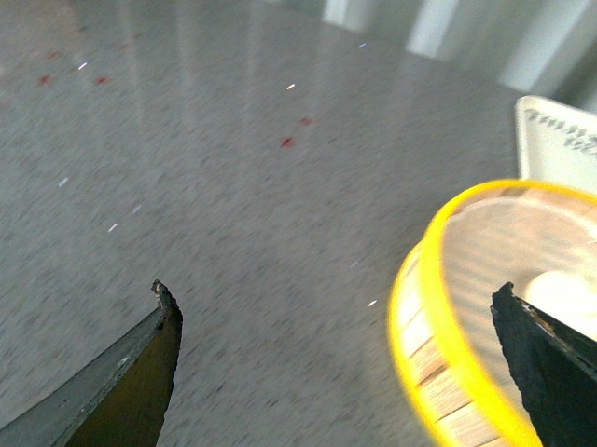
Q1. Distance of pixel (284, 318) from the lens?
A1. Roughly 269 mm

Q2. Quick one: depth of the basket at (438, 318)?
A2. Roughly 198 mm

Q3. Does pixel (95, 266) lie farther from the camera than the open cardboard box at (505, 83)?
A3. No open cardboard box in view, so I can't say.

